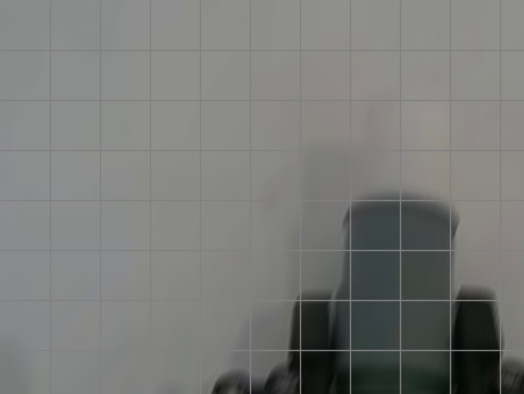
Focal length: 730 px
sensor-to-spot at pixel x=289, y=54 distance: 22.6 cm.
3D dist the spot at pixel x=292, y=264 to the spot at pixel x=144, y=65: 7.9 cm.
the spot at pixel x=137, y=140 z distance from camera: 22.2 cm.
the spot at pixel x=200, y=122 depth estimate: 22.2 cm.
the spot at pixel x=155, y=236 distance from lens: 21.2 cm.
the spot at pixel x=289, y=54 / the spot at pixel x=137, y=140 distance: 5.3 cm.
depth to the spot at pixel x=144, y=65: 23.2 cm.
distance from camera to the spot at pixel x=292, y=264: 20.2 cm.
